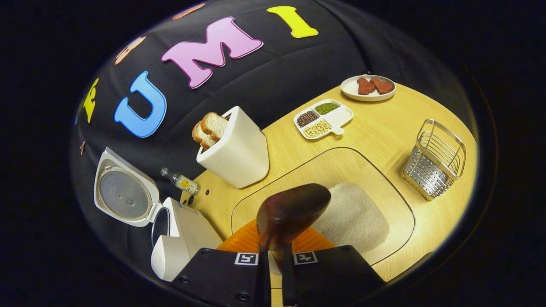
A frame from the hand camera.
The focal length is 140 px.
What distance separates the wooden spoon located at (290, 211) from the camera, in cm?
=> I'd say 6.0 cm.
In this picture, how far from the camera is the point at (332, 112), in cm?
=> Maybe 35.3 cm.
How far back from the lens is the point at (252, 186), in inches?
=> The camera is 14.4 in from the point at (252, 186).
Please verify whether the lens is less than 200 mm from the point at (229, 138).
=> nope
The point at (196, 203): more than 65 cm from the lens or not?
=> nope
